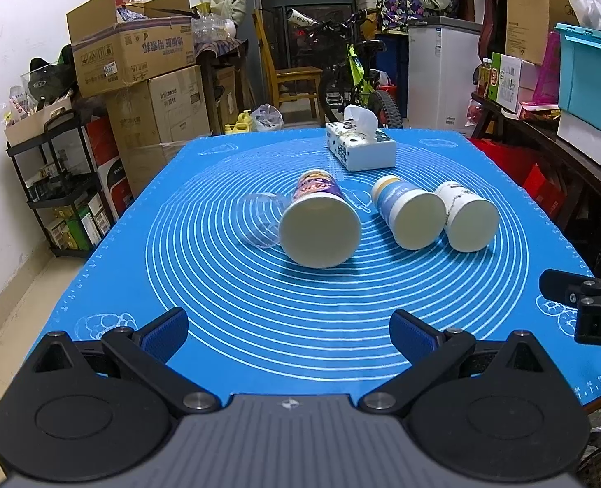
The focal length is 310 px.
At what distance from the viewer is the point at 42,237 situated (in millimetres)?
1046

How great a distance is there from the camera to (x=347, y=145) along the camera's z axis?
0.48 metres

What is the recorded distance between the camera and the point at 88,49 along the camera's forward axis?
2.307 ft

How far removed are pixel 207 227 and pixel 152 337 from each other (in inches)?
12.25

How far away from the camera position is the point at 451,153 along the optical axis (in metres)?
0.56

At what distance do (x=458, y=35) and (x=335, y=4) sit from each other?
6.384ft

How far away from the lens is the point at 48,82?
73.5 cm

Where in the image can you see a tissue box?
[360, 148]

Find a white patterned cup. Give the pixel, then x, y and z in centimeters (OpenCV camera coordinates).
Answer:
[469, 216], at (18.5, -2.9, 29.8)

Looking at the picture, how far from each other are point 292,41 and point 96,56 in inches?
98.38

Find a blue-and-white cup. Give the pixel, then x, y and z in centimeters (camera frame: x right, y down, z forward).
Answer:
(410, 212), at (11.5, -3.3, 30.6)

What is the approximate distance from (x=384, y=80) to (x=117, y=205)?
6.499ft

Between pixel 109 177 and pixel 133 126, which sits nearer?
pixel 133 126

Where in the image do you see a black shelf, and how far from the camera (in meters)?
(68,184), 0.927 meters

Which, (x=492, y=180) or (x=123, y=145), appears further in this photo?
(x=123, y=145)

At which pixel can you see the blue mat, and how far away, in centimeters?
(290, 310), 28.0 centimeters

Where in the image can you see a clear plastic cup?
(259, 220)

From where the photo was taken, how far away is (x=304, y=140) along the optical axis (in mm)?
641

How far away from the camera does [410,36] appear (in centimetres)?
158.1

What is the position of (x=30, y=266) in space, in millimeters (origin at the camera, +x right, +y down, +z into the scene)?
(-1207, 109, 980)

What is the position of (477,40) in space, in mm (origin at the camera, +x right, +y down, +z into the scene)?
(896, -1005, 1088)

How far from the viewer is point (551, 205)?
28.21 inches
